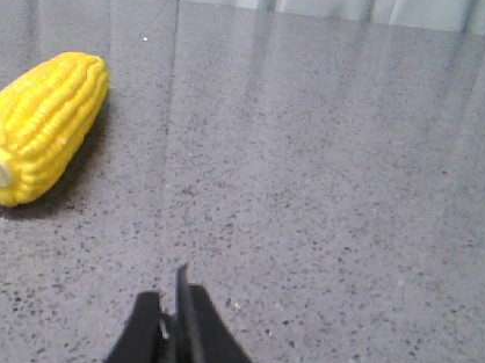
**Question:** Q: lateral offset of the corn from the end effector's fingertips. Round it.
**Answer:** 7 cm left

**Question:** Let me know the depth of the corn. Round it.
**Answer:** 26 cm

